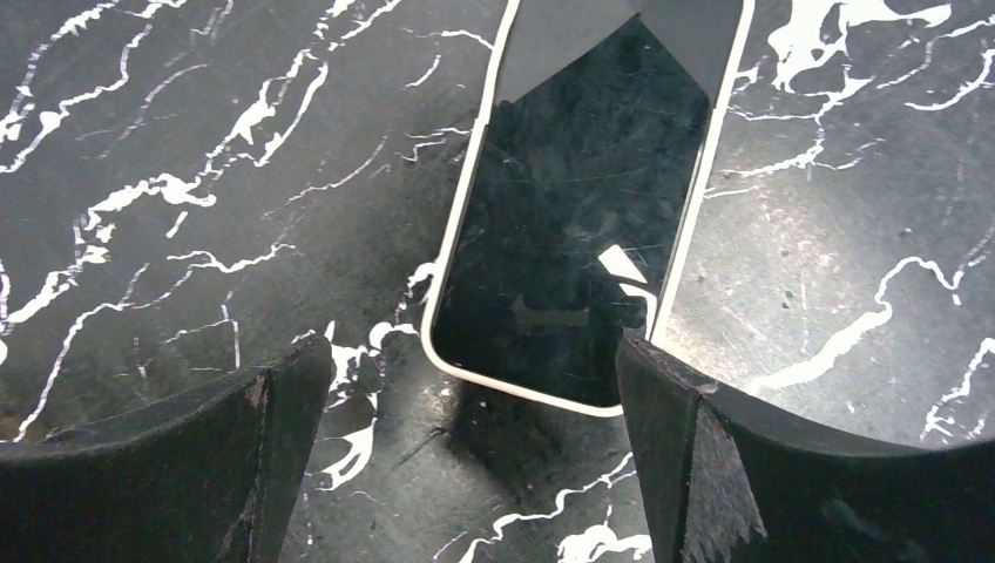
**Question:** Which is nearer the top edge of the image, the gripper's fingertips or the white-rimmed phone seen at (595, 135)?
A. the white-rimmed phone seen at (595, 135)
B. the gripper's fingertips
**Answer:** A

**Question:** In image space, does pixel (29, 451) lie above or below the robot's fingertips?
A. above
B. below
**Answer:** B

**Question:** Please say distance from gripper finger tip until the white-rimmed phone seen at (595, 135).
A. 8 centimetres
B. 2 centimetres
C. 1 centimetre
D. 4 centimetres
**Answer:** A

